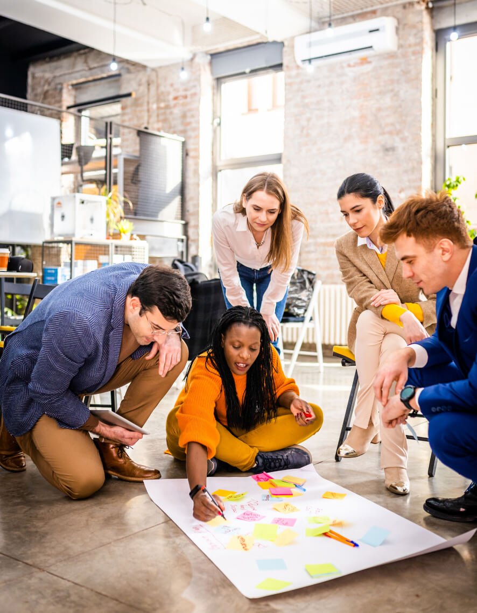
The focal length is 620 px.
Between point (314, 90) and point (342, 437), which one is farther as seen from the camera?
point (314, 90)

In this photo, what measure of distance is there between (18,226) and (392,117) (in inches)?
154

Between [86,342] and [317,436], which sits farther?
[317,436]

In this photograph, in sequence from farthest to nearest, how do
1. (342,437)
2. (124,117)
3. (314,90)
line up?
(124,117) → (314,90) → (342,437)

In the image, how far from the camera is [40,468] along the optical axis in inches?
83.4

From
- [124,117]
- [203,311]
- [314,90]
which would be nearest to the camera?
[203,311]

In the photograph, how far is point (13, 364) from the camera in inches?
80.7

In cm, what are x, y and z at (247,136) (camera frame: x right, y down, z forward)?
(10, -200, 732)

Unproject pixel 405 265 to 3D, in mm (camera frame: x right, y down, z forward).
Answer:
(452, -112, 1675)

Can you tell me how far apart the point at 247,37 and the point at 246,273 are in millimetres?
4686

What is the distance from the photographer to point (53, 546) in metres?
1.67

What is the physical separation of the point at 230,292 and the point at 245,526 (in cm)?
128

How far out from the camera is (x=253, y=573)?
1486 millimetres

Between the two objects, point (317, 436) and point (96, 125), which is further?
point (96, 125)

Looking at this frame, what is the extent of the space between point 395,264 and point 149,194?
16.6 feet

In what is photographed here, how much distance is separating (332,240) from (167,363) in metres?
4.35

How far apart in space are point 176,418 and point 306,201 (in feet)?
15.2

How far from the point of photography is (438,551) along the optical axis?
5.43 ft

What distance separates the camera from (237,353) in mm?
2188

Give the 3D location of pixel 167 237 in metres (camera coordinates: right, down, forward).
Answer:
(-0.83, -0.81, 7.25)

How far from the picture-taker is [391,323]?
7.72 ft

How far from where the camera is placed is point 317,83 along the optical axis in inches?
253

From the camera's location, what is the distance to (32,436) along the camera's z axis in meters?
2.08
